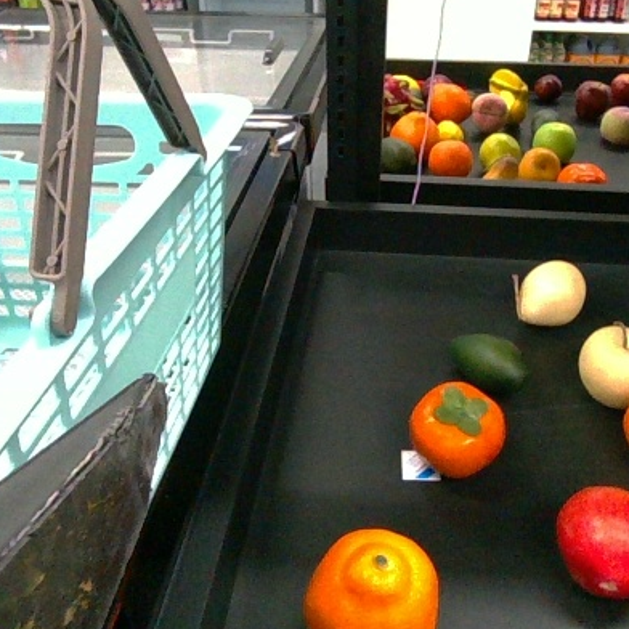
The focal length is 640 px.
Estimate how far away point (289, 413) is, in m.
0.66
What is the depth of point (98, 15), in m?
0.24
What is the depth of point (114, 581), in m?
0.09
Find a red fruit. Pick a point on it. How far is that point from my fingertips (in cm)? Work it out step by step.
Where the fingertips would meet: pixel (417, 402), depth: about 10.2 cm
Red fruit: pixel (607, 531), depth: about 47.8 cm
Ahead = object depth - fingertip depth = 47.8 - 10.2 = 37.6 cm
Right of the fingertips: about 17.6 cm
Down from the fingertips: about 17.7 cm
Distance = sqrt(ahead^2 + right^2 + down^2) = sqrt(37.6^2 + 17.6^2 + 17.7^2) = 45.1 cm
